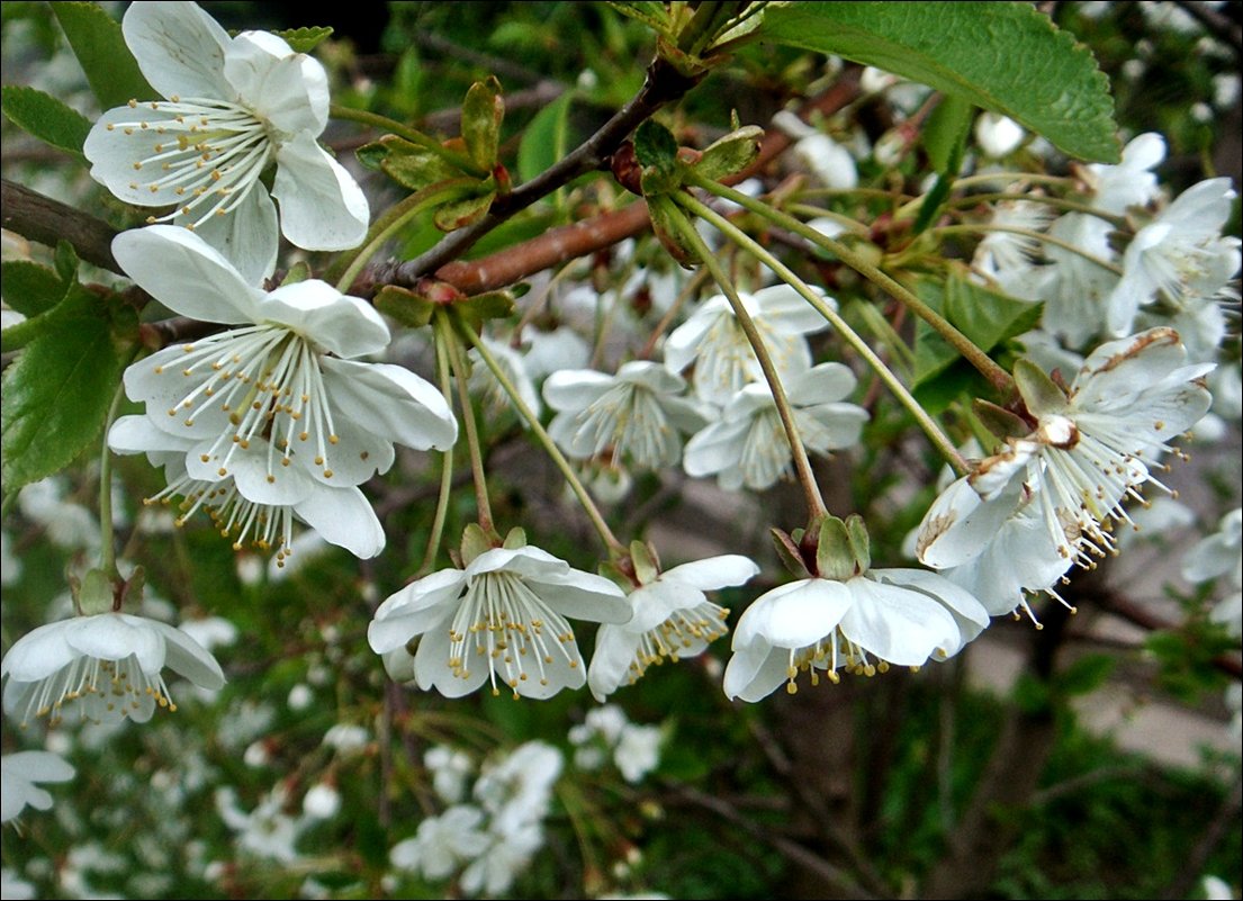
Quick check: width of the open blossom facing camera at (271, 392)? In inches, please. My estimate is 1.2 in.
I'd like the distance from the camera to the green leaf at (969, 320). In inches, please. Roughly 5.8 in.
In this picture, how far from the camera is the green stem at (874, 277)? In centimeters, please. Somewhere near 12.6 cm.
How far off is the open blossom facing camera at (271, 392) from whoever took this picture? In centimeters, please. It's roughly 13.0 cm from the lens.
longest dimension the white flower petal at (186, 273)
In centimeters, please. My estimate is 1.3 cm.
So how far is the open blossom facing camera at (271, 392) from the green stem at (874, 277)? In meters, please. My estimate is 0.052 m.
